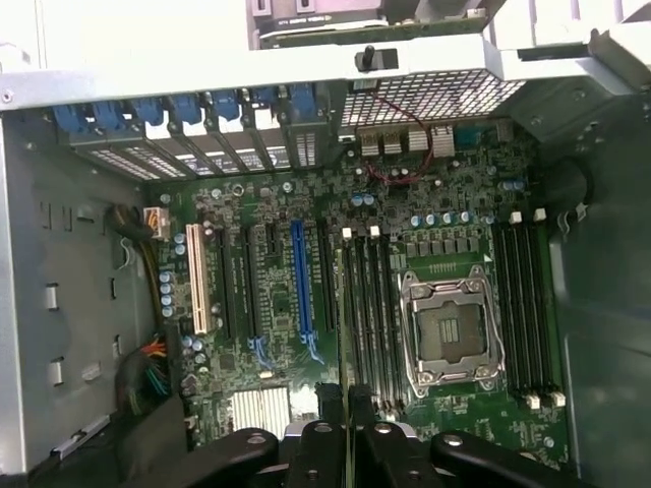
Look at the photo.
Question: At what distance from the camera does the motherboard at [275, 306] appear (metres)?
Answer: 0.325 metres

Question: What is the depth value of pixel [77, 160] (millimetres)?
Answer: 236 millimetres

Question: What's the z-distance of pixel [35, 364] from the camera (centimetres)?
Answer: 18.8 centimetres

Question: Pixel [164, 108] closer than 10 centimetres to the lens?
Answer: no

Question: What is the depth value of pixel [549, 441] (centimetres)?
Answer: 32.6 centimetres

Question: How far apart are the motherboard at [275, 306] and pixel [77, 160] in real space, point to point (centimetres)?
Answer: 17.1 centimetres

